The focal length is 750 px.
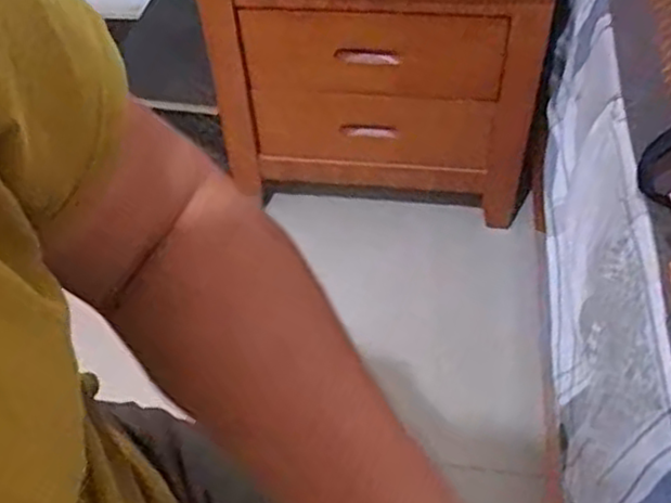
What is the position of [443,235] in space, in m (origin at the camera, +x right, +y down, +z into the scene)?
(0.184, -0.031, 1.286)

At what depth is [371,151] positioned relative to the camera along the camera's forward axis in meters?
1.206

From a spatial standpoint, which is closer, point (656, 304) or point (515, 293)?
point (656, 304)

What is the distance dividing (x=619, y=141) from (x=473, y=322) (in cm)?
49.7

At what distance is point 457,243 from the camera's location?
127.4cm

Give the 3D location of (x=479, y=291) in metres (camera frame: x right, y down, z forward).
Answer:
(0.229, 0.059, 1.209)

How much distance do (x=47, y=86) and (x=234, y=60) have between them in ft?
2.980

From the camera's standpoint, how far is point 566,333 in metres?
0.825

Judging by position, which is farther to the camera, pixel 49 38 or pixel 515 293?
pixel 515 293

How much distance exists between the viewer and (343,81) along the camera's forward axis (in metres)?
1.118

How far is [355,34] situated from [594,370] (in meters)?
0.565

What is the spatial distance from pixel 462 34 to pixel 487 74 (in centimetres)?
8.0

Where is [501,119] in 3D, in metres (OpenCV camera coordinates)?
(0.247, -0.199, 1.116)

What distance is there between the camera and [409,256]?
1295 millimetres

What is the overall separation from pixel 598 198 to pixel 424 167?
45.4 centimetres

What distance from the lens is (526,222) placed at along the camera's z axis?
124.2 centimetres

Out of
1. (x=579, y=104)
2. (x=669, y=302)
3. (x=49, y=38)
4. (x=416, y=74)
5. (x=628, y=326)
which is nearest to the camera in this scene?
(x=49, y=38)

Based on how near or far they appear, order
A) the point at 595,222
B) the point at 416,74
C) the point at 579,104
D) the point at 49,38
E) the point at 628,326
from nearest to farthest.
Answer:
the point at 49,38 → the point at 628,326 → the point at 595,222 → the point at 579,104 → the point at 416,74

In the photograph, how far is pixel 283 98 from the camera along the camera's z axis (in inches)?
45.20

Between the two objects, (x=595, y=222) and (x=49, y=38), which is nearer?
(x=49, y=38)

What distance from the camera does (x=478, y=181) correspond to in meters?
1.204

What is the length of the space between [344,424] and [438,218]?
103.3 cm

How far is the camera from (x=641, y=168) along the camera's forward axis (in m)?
0.674
